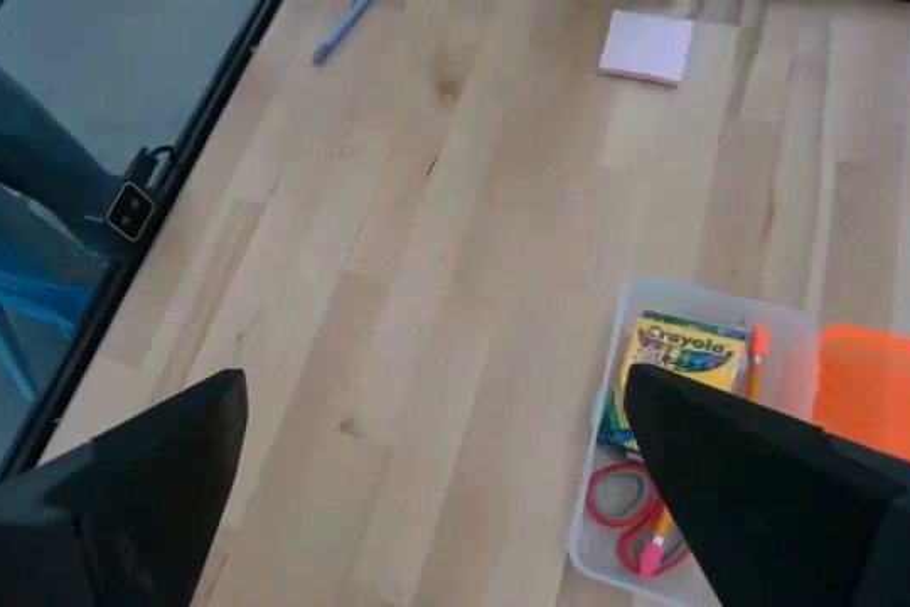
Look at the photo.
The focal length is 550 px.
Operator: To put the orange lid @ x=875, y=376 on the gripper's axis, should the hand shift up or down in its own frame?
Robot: Down
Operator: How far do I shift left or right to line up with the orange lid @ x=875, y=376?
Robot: 344 mm to the right
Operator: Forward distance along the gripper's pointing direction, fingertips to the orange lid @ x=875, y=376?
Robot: Approx. 256 mm
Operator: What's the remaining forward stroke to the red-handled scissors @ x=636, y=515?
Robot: Approx. 206 mm
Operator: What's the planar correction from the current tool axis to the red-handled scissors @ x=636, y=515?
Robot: 160 mm to the right; 214 mm down
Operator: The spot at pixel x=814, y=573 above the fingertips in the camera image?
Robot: No
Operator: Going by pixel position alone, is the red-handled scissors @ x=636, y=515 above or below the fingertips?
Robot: Below
